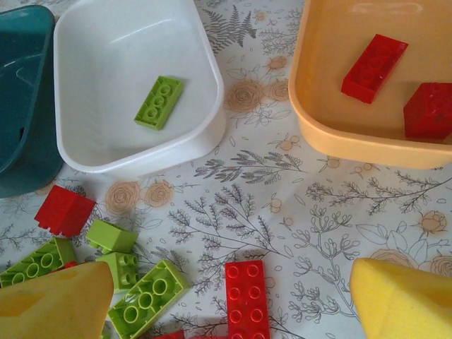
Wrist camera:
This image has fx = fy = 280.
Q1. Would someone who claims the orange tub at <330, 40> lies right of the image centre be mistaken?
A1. No

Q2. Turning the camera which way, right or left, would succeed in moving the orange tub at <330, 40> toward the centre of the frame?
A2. Right

